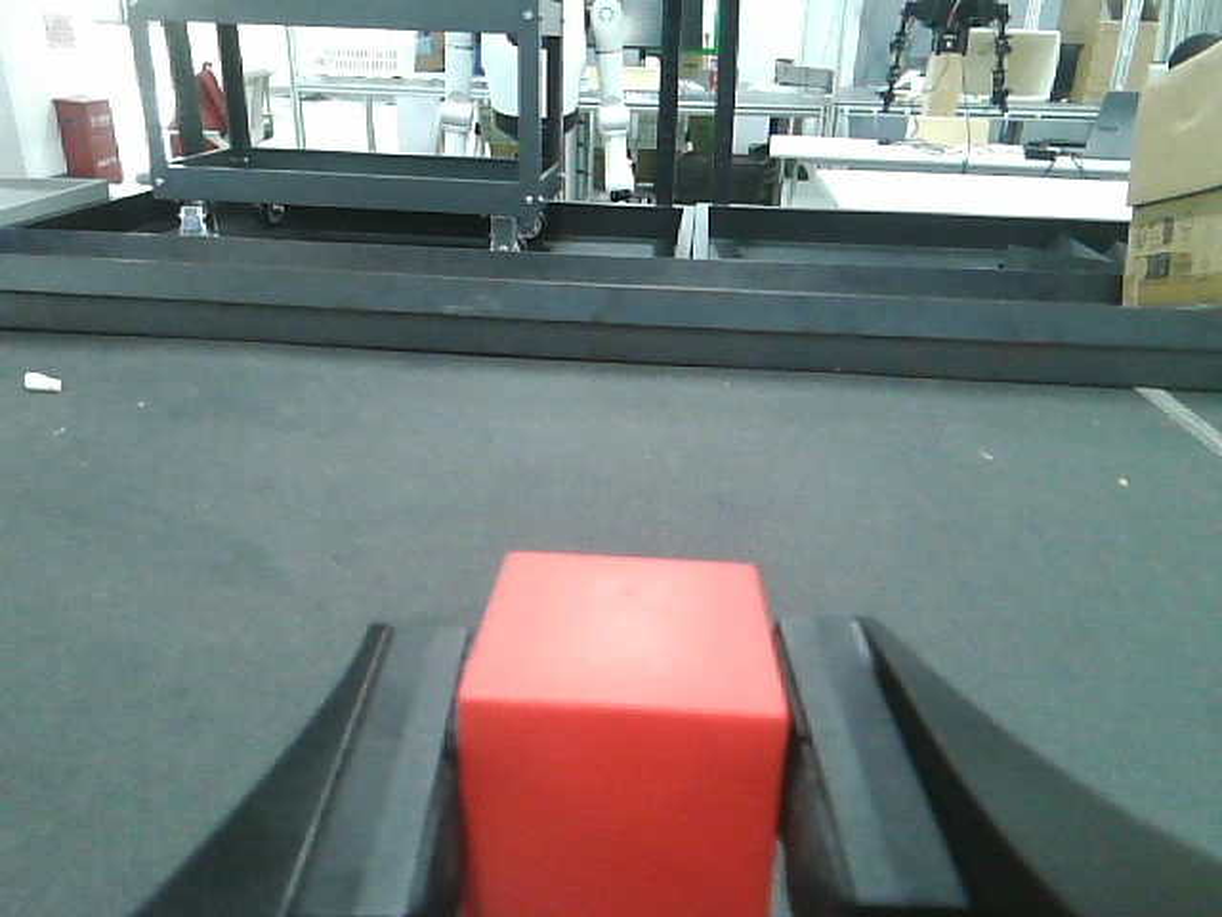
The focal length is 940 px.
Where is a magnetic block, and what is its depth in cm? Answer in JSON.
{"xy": [625, 715], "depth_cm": 9.4}
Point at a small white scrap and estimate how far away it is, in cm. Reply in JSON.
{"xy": [35, 383], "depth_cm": 83.4}
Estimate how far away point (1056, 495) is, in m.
0.687
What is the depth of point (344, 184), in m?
1.587
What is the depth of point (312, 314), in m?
0.938
